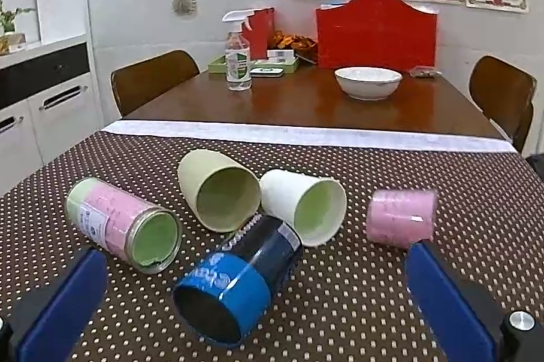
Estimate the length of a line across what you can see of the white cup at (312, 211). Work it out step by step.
True size ≈ 9.4 cm
Edges: (261, 203), (344, 216)
Size in the image = √((344 - 261)² + (216 - 203)²) = 84 px
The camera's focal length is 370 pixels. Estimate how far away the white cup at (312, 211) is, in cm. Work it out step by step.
Depth = focal length × true size / size in the image = 370 × 9.4 / 84 = 41.4 cm
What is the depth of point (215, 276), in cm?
25.7
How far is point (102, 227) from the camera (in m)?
0.343
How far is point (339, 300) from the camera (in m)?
0.308
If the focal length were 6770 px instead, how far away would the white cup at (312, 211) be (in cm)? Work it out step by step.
Depth = focal length × true size / size in the image = 6770 × 9.4 / 84 = 757.6 cm
